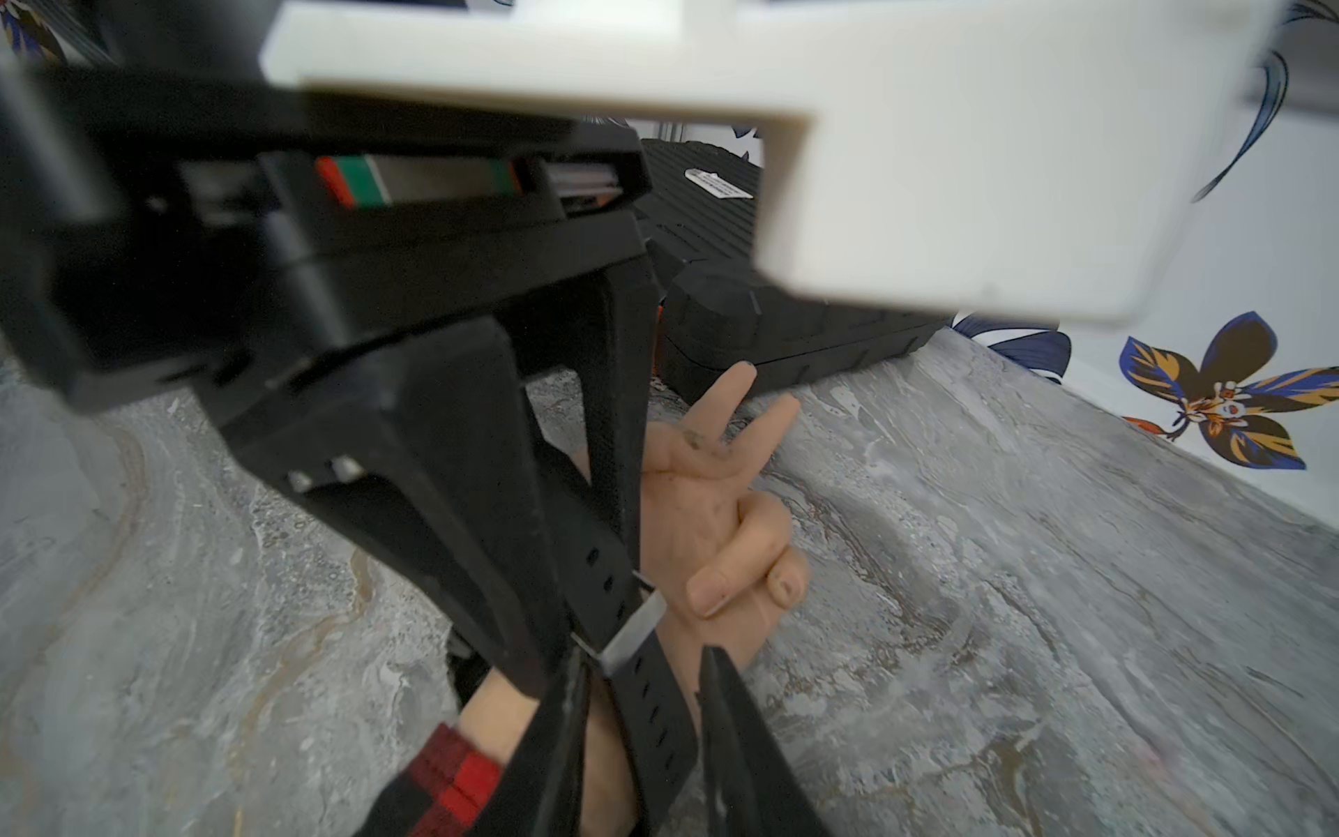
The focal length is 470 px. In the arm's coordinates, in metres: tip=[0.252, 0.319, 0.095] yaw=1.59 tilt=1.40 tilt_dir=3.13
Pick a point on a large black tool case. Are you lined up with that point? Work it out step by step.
Large black tool case: at (727, 318)
Where the gripper would land if it went straight down: (651, 676)
Error right in the picture ≈ 0.046 m
Error up in the picture ≈ 0.203 m
Picture right, in the arm's axes = (cos(yaw), sin(yaw)) = (cos(1.59), sin(1.59)) = (-0.019, 1.000)
Picture up, in the arm's axes = (-sin(yaw), cos(yaw)) = (-1.000, -0.019)
Move = error right × picture right + error up × picture up = 0.046 × (-0.019, 1.000) + 0.203 × (-1.000, -0.019) = (-0.204, 0.042) m
Goal = tip + move = (0.252, 0.319) + (-0.204, 0.042) = (0.048, 0.361) m
Length of the move = √((-0.204)² + 0.042²) = 0.208 m
Lined up (within 0.02 m)? 0.208 ≥ 0.02, so no
